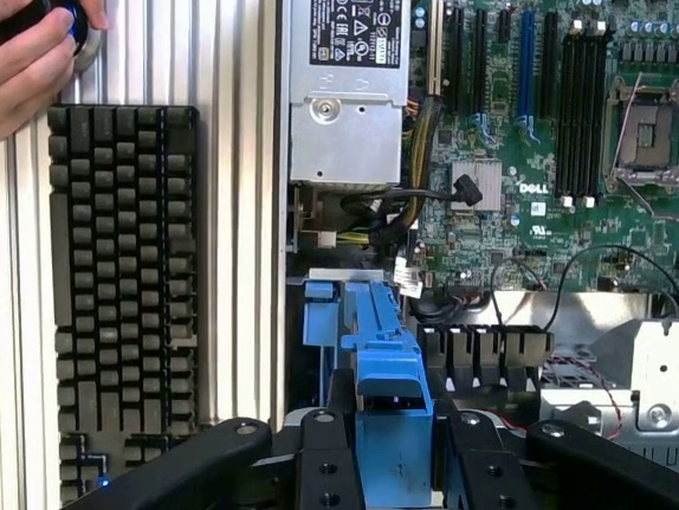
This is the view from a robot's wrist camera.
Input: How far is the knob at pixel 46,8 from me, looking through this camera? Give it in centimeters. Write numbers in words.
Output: Thirty-seven centimetres
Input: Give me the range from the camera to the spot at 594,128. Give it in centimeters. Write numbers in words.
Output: Forty-one centimetres
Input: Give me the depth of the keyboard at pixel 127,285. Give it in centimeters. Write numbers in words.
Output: Forty centimetres
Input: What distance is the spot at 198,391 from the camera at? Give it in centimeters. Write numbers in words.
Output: Forty-three centimetres
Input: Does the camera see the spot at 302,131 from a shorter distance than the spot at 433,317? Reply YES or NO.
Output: YES
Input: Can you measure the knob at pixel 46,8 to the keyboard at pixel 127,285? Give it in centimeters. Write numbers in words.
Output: Twenty-three centimetres
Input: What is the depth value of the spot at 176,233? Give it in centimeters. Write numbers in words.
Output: Forty centimetres
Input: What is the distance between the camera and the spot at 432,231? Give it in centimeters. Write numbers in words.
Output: Forty-two centimetres
